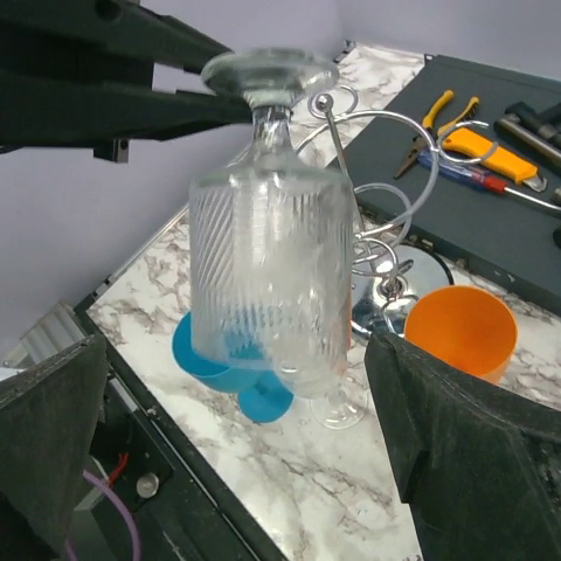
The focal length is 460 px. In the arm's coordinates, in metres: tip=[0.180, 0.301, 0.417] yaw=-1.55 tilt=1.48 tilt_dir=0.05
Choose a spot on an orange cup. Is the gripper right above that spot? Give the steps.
Orange cup: at (462, 326)
Where the gripper would land: (390, 516)
Gap right in the image ≈ 0.102 m
Gap up in the image ≈ 0.136 m
Image right, in the arm's axes = (cos(yaw), sin(yaw)) = (cos(-1.55), sin(-1.55)) = (0.021, -1.000)
Image up, in the arm's axes = (-sin(yaw), cos(yaw)) = (1.000, 0.021)
Move = gap right × image right + gap up × image up = 0.102 × (0.021, -1.000) + 0.136 × (1.000, 0.021) = (0.138, -0.099) m
Target = tip + move = (0.180, 0.301) + (0.138, -0.099) = (0.318, 0.202) m
Length of the move = √(0.138² + (-0.099)²) = 0.170 m
Lined up (within 0.02 m)? 0.170 ≥ 0.02, so no
